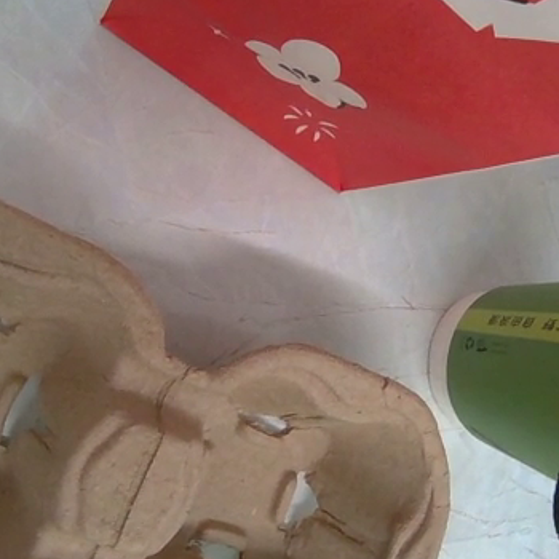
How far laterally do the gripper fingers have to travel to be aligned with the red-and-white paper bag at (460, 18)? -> 44mm right
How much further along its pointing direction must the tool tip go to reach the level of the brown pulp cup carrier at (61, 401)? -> 75mm
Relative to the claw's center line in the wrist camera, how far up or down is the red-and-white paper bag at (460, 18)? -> 58mm up
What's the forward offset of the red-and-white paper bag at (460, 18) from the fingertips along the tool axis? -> 67mm
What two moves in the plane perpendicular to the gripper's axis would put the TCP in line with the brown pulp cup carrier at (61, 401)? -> 53mm left; 48mm down
